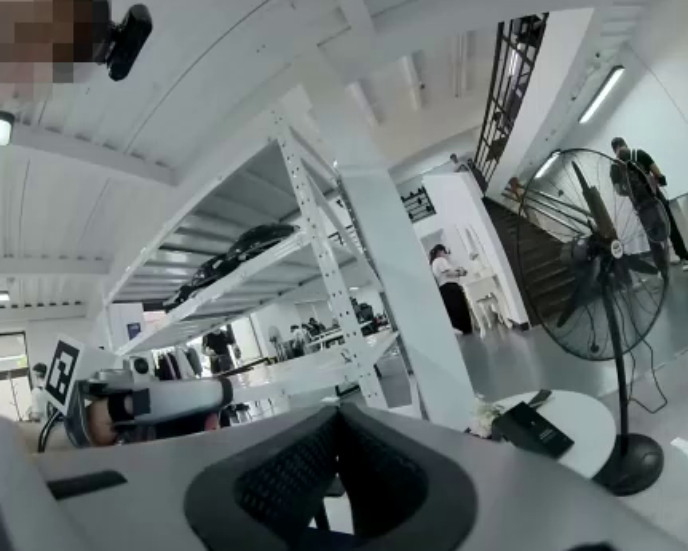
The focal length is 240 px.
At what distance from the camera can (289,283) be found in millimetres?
1325

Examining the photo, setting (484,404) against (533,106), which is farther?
(533,106)

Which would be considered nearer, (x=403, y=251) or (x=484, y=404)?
(x=484, y=404)

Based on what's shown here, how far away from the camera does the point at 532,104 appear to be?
2.295 meters

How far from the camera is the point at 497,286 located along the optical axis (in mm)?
2889

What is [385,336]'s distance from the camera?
3.488 feet

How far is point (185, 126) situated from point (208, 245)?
1035 mm

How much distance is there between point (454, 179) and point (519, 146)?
154.1cm

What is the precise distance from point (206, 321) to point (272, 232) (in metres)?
0.880

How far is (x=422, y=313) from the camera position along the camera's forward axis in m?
1.019

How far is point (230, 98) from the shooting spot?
1447 mm

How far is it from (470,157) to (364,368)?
7304 millimetres

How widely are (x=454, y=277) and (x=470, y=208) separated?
1.064 metres

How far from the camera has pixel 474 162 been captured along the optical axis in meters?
5.767

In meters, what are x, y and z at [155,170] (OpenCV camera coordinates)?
(-1.567, -0.897, 1.624)

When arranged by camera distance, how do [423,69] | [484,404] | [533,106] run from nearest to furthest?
[484,404]
[533,106]
[423,69]

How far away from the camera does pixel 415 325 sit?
1.018m

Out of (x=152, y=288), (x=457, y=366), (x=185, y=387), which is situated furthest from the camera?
(x=152, y=288)

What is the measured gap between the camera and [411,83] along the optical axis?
501.8 centimetres

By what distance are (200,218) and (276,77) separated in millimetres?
1188

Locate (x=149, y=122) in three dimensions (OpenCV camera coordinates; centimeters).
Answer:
(-139.9, -112.5, 129.2)

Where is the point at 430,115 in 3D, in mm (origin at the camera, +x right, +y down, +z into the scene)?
(2398, -4505, 5875)
